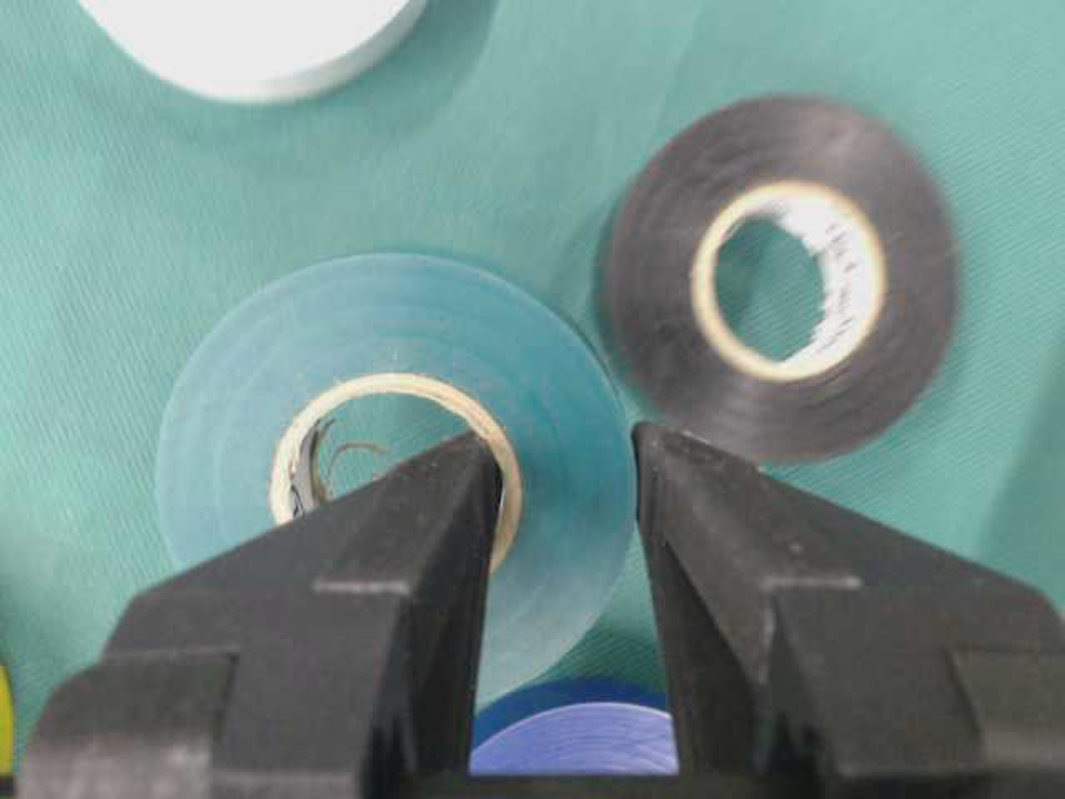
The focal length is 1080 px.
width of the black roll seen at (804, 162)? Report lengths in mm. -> Best guess: 70 millimetres.
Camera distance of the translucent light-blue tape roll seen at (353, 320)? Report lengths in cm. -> Estimated at 15.2 centimetres.
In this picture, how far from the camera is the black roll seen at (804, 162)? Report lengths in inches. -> That's 8.2 inches.
